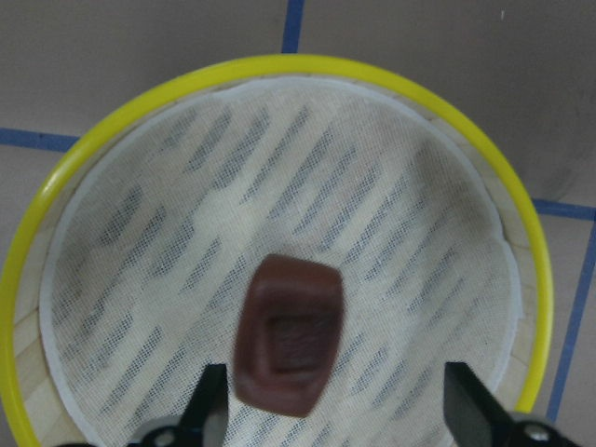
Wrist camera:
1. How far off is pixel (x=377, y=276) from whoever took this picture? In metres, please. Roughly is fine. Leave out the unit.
0.21
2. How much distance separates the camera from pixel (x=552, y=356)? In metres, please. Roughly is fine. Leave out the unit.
0.33
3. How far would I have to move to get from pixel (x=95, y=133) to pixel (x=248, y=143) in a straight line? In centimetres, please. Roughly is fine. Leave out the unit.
6
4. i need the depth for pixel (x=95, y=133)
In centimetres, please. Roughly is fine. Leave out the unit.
15
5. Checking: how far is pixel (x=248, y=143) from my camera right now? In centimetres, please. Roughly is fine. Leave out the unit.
19
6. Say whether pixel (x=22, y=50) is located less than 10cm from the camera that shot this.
No
